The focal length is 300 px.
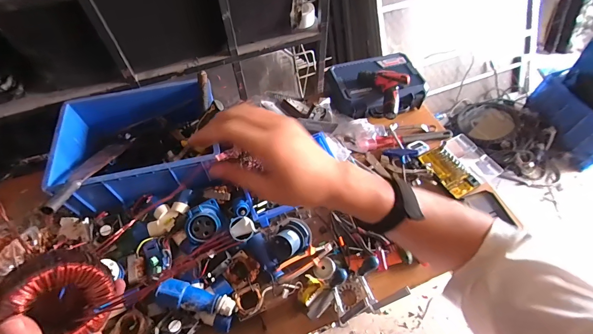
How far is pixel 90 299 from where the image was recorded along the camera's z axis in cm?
26.7

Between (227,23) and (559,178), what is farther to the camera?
(559,178)

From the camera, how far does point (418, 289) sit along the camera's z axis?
153.5 cm

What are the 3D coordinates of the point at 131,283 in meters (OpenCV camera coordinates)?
(-0.432, 0.304, 0.796)

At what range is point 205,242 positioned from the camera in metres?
0.846

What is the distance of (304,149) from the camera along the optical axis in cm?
28.6

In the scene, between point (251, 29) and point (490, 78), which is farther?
point (490, 78)

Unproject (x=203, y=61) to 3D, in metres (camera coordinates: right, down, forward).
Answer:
(-0.343, -0.387, 1.117)

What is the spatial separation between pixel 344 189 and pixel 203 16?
3.168 ft

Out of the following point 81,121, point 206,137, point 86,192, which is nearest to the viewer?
point 206,137

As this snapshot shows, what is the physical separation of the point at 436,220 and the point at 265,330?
63.9 cm

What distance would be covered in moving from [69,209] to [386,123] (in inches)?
43.13

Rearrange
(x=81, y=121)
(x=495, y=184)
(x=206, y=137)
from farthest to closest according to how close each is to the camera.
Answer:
(x=495, y=184)
(x=81, y=121)
(x=206, y=137)

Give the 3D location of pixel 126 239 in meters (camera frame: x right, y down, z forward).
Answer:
(-0.514, 0.218, 0.918)

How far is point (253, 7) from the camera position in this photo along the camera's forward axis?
3.512ft

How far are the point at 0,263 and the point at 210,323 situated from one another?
1.987 ft

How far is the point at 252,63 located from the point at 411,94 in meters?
0.737

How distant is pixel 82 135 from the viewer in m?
1.023

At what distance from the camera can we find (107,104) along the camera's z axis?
3.489 ft

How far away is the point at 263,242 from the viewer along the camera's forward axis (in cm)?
87.3

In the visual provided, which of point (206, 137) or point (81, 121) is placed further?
point (81, 121)

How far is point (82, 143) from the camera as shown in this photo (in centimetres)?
101.9

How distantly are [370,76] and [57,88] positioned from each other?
3.614 feet
